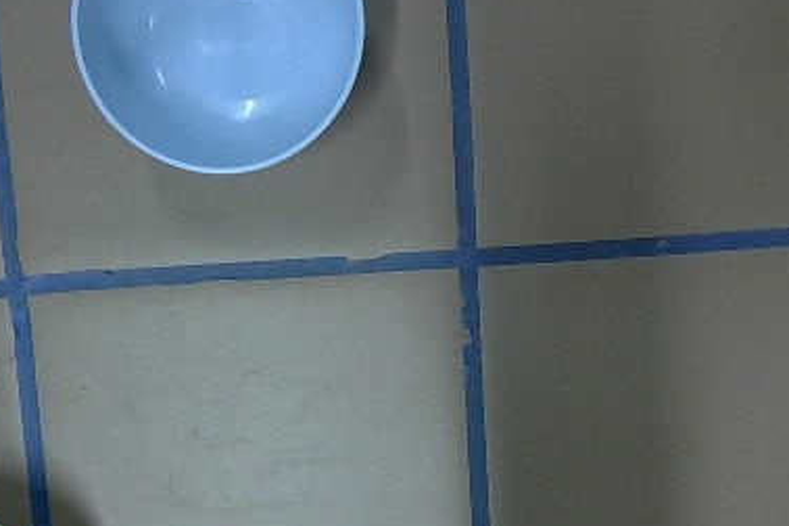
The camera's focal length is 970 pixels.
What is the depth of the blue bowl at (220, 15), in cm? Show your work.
Real size ≈ 13.5 cm
Edge pixels: (72, 21), (364, 21)
Size in the image = 364 − 72 = 292 px
Distance = focal length × real size ÷ size in the image = 970 × 13.5 ÷ 292 = 44.8 cm
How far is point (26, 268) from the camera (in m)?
0.516
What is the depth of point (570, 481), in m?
0.529
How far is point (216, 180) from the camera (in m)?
0.509
